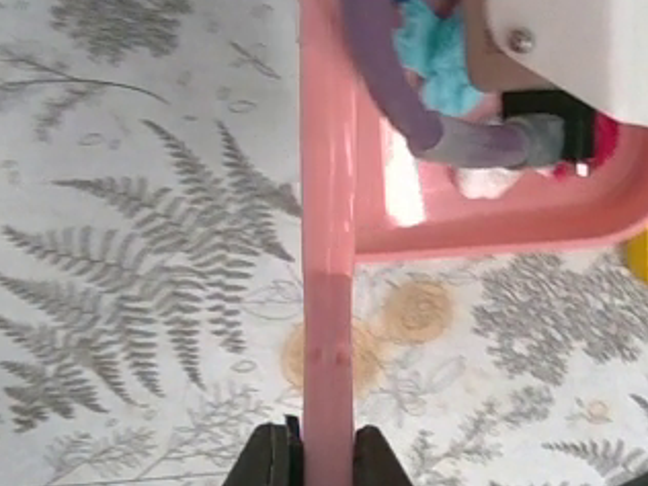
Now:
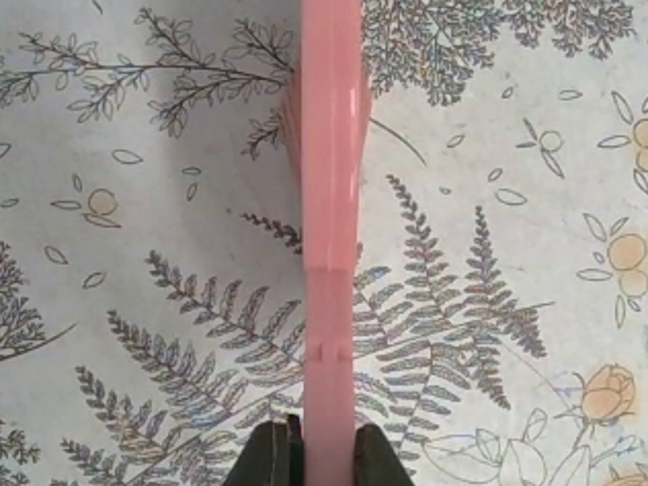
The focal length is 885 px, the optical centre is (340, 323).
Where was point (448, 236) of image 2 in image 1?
[205, 152]
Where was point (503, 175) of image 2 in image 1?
[229, 92]
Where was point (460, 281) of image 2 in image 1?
[225, 181]
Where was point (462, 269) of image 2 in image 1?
[223, 172]
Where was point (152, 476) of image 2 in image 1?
[64, 369]
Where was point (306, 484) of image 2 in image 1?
on the gripper
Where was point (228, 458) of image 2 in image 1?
[108, 345]
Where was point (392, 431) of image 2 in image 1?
[213, 299]
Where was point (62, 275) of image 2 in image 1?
out of view
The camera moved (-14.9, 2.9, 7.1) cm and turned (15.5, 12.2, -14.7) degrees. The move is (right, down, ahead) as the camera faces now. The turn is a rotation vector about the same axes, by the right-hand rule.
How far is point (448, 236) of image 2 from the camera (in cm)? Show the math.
Same point in image 1: (205, 152)
Lens distortion: small
Corrected for the turn = (205, 152) rotated by (-15.5, -12.2, 14.7) degrees = (28, 335)
Disparity in x = 28 − 448 = -420 px
Pixels from centre = 28 − 340 = -312 px
Depth = (focal length × move right − pixels from centre × move ahead) ÷ disparity = (885 × (-14.9) − (-312) × 7.1) ÷ (-420) = (-13186.5 − (-2215.2)) ÷ (-420) = -10971.3 ÷ (-420) = 26.1 cm
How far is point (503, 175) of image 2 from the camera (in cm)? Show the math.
Same point in image 1: (229, 92)
Lens distortion: small
Corrected for the turn = (229, 92) rotated by (-15.5, -12.2, 14.7) degrees = (72, 285)
Disparity in x = 72 − 503 = -431 px
Pixels from centre = 72 − 340 = -268 px
Depth = (focal length × move right − pixels from centre × move ahead) ÷ disparity = (885 × (-14.9) − (-268) × 7.1) ÷ (-431) = (-13186.5 − (-1902.8)) ÷ (-431) = -11283.7 ÷ (-431) = 26.2 cm
